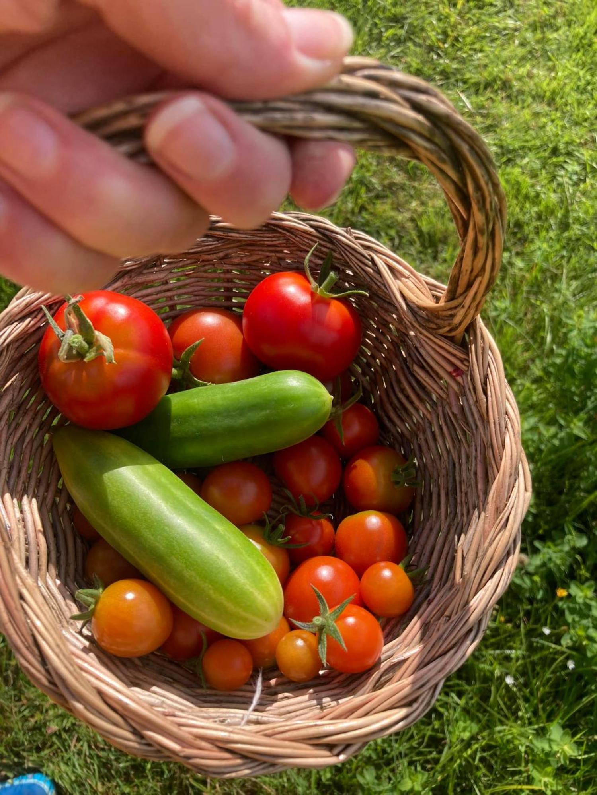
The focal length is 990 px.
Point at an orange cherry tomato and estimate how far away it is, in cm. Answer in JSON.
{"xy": [131, 618], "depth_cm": 40.3}
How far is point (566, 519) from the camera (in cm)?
53.7
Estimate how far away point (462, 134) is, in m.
0.323
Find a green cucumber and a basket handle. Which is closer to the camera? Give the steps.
Green cucumber: at (170, 533), depth ≈ 40.9 cm
Basket handle: at (383, 130), depth ≈ 30.8 cm
Comparison: 30.8 < 40.9
Closer: basket handle
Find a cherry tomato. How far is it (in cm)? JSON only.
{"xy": [102, 377], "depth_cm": 41.1}
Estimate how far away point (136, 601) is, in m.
0.409
